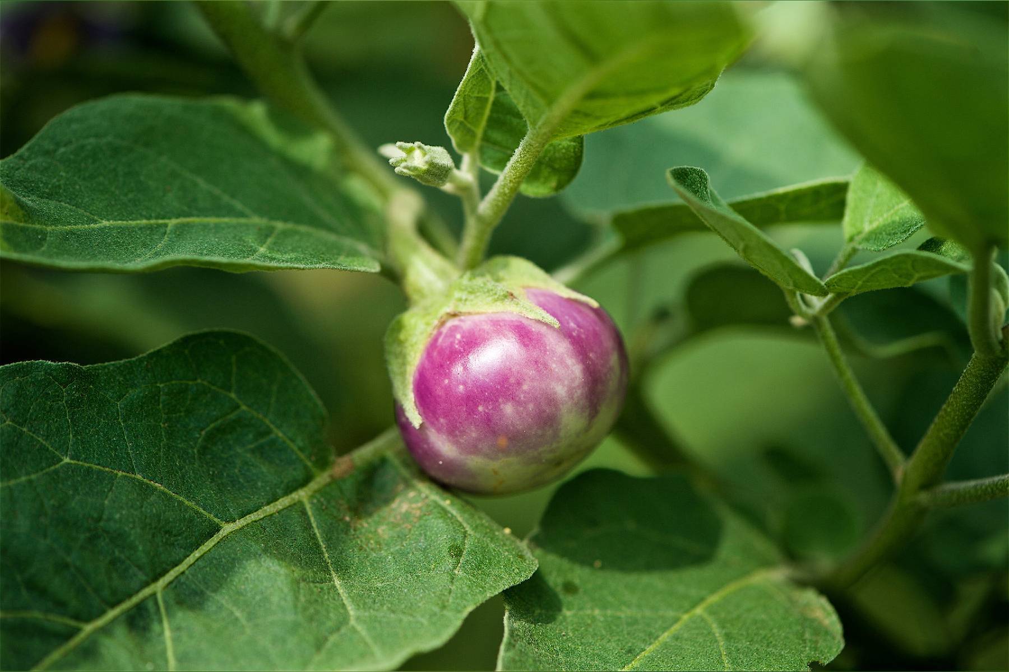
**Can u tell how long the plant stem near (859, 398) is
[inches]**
1.4 inches

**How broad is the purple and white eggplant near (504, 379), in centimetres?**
4.5 centimetres

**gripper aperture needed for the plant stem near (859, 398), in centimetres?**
0.3 centimetres

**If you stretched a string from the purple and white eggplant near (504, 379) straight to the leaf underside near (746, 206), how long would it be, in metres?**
0.067 metres

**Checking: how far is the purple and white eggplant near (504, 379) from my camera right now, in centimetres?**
26.3 centimetres

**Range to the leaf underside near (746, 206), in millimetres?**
292 millimetres

